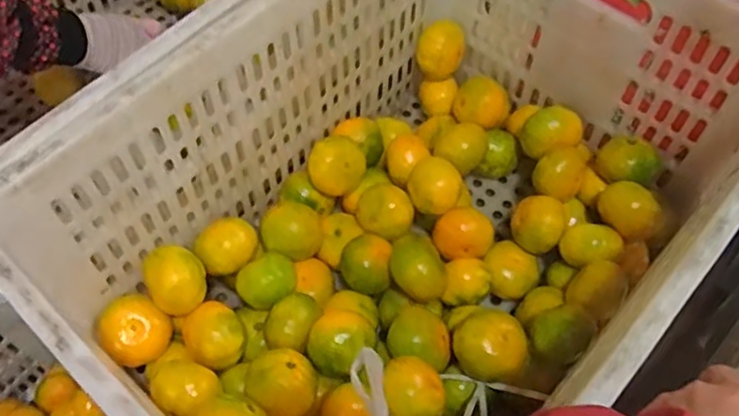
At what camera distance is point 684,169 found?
750 millimetres

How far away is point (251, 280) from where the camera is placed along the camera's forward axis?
66.0cm

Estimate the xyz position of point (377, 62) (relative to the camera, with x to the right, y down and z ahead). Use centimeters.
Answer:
(0.9, -17.4, 79.1)

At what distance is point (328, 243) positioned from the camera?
743 millimetres

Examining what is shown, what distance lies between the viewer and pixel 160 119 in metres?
0.549

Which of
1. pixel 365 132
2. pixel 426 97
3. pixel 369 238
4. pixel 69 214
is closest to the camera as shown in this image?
pixel 69 214

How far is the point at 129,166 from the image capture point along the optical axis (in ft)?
1.812

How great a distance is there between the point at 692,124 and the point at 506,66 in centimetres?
23.9

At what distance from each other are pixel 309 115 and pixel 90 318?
31.4 cm

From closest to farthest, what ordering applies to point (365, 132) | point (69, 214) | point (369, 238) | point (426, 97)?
1. point (69, 214)
2. point (369, 238)
3. point (365, 132)
4. point (426, 97)

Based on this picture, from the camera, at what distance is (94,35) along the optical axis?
0.806m

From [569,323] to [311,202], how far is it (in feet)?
1.038

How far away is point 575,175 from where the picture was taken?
0.740 m

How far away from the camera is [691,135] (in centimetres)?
71.1

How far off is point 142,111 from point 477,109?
0.403 metres

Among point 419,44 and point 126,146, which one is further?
point 419,44

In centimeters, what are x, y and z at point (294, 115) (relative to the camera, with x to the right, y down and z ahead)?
(-8.1, -10.0, 71.5)

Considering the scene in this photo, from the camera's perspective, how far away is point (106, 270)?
0.633 metres

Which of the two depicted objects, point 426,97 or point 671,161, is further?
point 426,97

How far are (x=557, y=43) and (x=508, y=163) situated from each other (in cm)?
15.3

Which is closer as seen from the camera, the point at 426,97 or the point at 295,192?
the point at 295,192

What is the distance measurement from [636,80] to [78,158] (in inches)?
22.24

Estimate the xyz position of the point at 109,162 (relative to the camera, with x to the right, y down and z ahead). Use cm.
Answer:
(-21.3, -3.7, 53.3)
